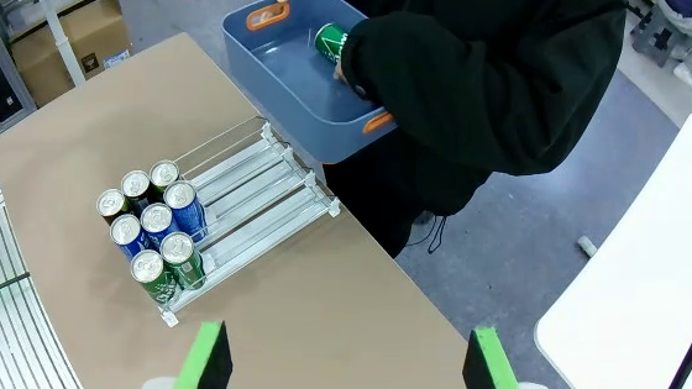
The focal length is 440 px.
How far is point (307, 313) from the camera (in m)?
0.75
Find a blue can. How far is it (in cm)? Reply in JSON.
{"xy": [181, 195], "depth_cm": 67.9}
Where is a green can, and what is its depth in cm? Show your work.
Pixel: (181, 256)
Endpoints: (170, 268), (199, 253)
Apparent size = sqrt((199 - 170)^2 + (268 - 253)^2) = 33 px
Real size: about 5.0 cm
Depth = focal length * real size / apparent size = 440 * 5.0 / 33 = 66.7 cm
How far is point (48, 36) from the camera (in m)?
1.71
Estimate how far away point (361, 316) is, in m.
0.76
